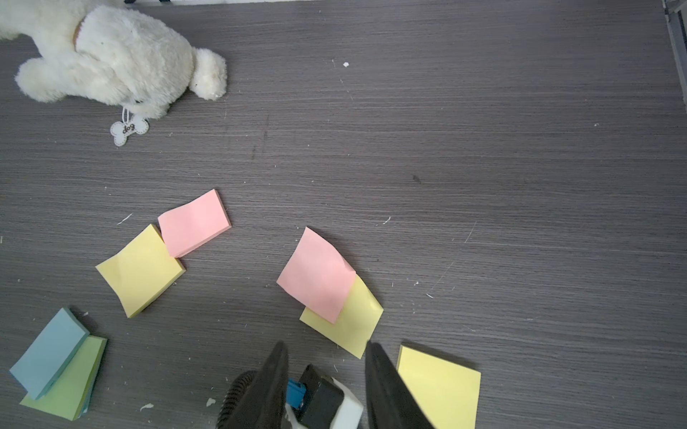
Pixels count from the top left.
Query: I need the distance from the fingertips to the yellow page at (350, 323). [centimeters] No need to be exact. Digits only.
Result: 17
Query: Do you need to move left to be aligned with the loose pink page at (316, 274)? True or false?
Result: True
Query: Advance the TCP 30 cm along its approach direction: would it remain short of the loose pink page at (316, 274)? True or false?
Result: False
